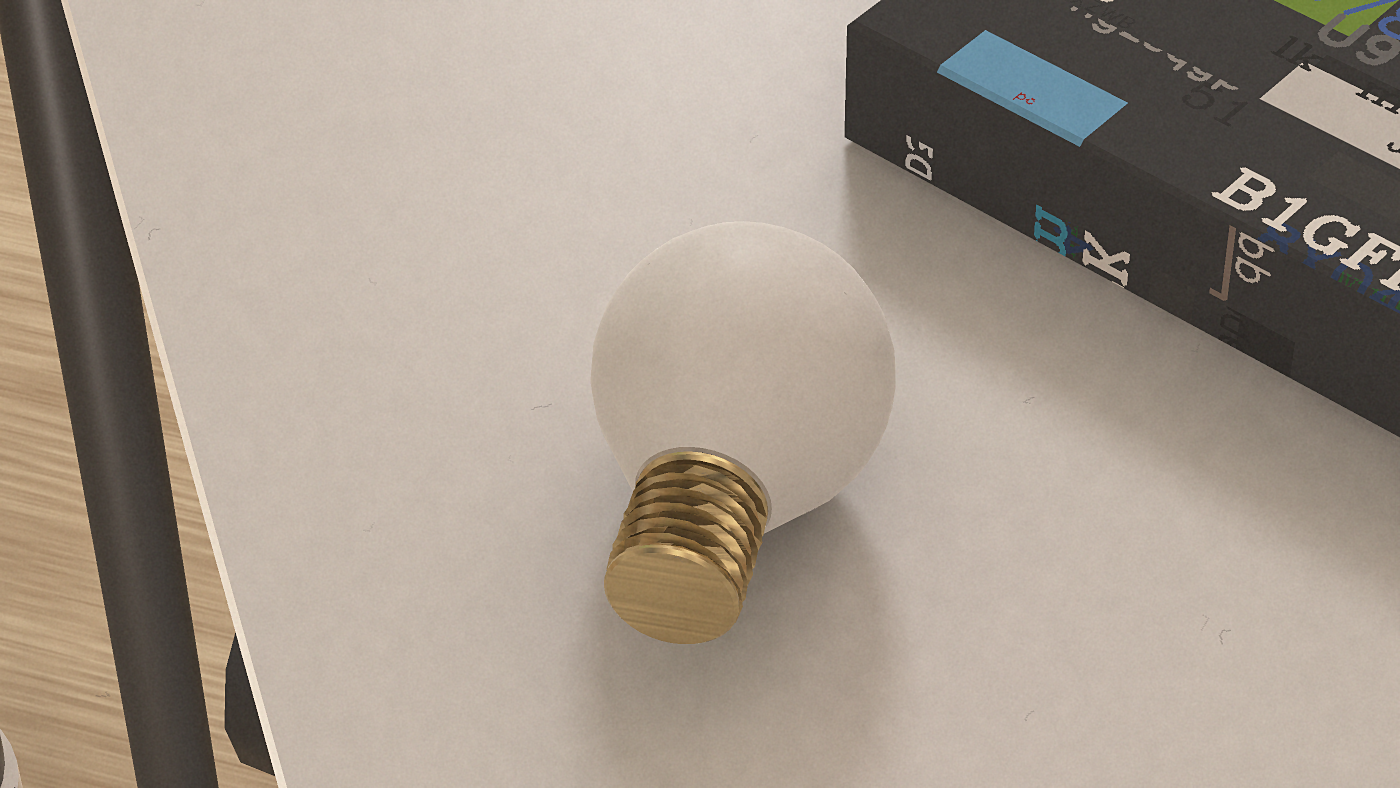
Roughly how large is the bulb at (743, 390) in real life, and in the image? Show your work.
True span ~ 4.4 cm
Opposite edges: (732, 222), (755, 563)
Apparent span = sqrt((755 - 732)**2 + (563 - 222)**2) = 342 px
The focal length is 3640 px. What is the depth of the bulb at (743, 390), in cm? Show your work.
Depth = focal length * true span / apparent span = 3640 * 4.4 / 342 = 46.8 cm
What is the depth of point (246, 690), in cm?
109.4
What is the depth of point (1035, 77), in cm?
49.2
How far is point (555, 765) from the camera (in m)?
0.43
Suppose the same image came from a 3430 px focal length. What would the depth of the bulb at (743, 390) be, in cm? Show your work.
Depth = focal length * true span / apparent span = 3430 * 4.4 / 342 = 44.1 cm
